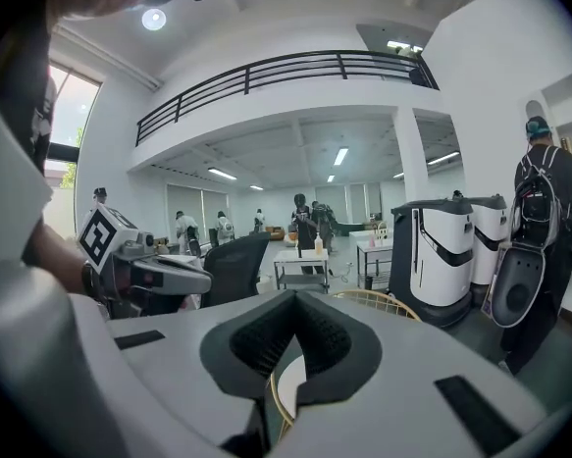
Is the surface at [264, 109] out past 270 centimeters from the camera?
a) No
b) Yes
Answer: a
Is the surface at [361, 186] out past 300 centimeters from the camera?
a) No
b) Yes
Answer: b
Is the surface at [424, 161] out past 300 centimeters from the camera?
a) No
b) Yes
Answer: a
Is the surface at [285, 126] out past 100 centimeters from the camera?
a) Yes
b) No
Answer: a
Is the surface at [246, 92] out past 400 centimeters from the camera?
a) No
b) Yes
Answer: a
